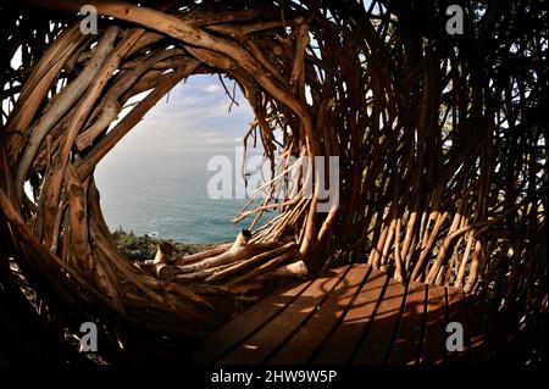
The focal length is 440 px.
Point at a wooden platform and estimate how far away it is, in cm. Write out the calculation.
Location: (358, 324)
Opposite edges: (204, 342), (504, 322)
Size in pixels = √((504 − 204)² + (342 − 322)²) = 301 px
Actual size ≈ 115.0 cm
Distance from the camera = focal length × actual size / size in pixels = 440 × 115.0 / 301 = 168.1 cm
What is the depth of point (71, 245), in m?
1.562
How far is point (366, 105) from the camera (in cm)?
225.3
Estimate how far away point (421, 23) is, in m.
1.965
